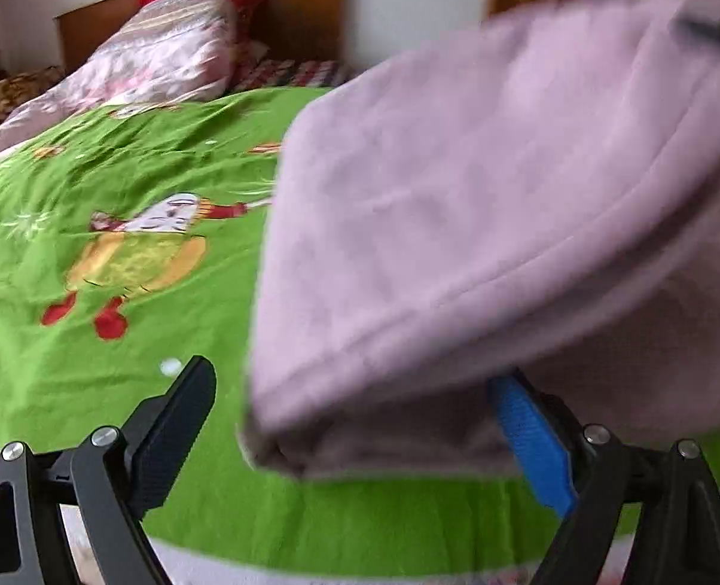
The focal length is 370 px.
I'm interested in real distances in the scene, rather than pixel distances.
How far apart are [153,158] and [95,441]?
31.1 cm

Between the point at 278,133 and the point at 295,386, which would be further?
the point at 278,133

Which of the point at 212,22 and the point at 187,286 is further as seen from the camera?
the point at 212,22

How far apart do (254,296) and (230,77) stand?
1.088 metres

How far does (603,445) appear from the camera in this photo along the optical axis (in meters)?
0.065

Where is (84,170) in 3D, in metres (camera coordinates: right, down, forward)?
(-0.264, -0.110, 0.267)

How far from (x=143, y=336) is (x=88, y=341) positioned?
0.036 meters

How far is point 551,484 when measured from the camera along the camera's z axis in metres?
0.066

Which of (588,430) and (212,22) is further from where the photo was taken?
(212,22)

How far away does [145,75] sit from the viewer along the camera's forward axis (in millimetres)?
865

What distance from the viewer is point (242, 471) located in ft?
0.424

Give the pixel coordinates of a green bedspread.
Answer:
(55,239)

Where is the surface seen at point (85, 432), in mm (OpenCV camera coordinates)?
(-124, 67, 126)

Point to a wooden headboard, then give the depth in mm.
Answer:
(294, 6), 1160 mm

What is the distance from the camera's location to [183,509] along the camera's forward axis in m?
0.113

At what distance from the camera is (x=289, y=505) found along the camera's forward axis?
12.1 centimetres

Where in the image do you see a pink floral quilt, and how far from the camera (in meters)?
[162,48], 0.877 meters

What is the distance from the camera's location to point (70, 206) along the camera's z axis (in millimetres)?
234

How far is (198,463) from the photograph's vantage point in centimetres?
12.9

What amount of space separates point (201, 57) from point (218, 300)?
1.036 meters
